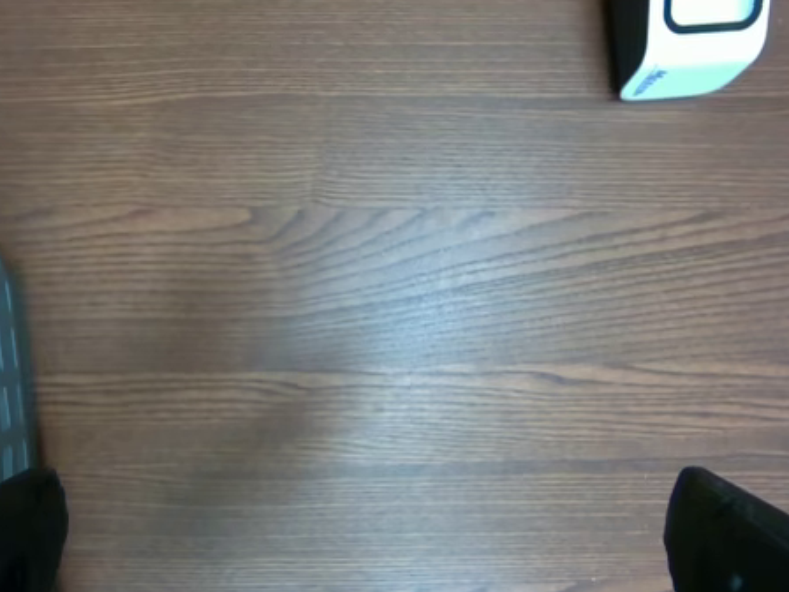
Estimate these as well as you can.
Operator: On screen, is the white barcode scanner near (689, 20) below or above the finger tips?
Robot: Above.
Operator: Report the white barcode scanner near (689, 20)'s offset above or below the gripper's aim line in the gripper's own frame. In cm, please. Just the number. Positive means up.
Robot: +7.1
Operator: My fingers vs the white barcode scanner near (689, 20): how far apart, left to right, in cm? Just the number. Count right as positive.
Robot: +23.0
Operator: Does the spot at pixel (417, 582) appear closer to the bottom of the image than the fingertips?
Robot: Yes.
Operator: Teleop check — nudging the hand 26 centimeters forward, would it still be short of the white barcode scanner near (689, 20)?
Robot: Yes.
